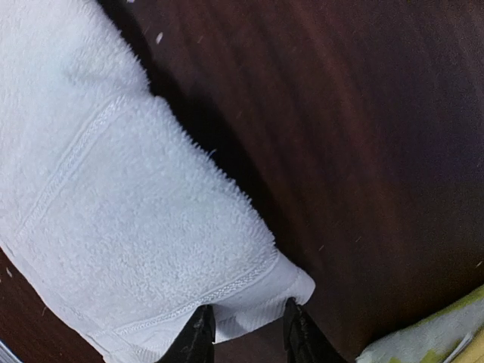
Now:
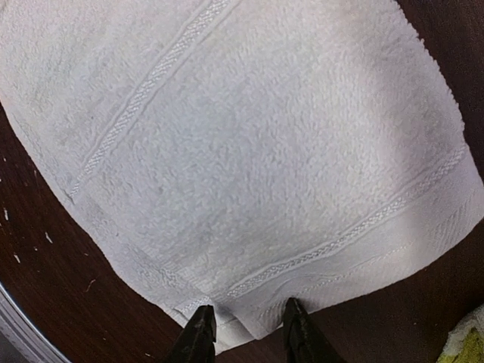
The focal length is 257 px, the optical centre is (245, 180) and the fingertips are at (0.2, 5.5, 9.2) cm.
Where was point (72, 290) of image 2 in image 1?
[31, 314]
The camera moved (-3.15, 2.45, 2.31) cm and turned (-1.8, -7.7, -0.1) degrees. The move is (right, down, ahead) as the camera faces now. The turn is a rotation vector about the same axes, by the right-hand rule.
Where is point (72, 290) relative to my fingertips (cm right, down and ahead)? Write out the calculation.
Same point in image 1: (31, 314)
Lens distortion: too large to triangulate
Depth ≈ 11.3 cm
Right of the camera ≈ -9.8 cm
Down from the camera ≈ 6.3 cm
Offset = (right, down, depth) - fingertips = (-9.8, 6.3, 11.3) - (0.2, 5.5, 9.2) = (-10.0, 0.8, 2.1) cm
Would the fingertips close on that exact spot? no
